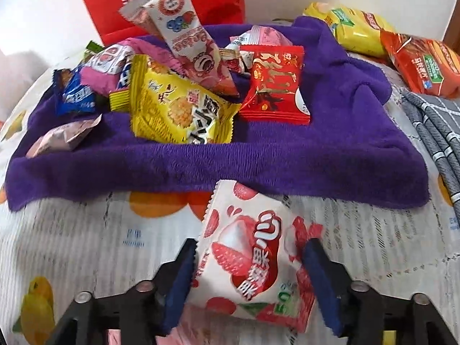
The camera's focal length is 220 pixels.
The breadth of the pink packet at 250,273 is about 2.1 inches.
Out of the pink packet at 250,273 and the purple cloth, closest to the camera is the pink packet.
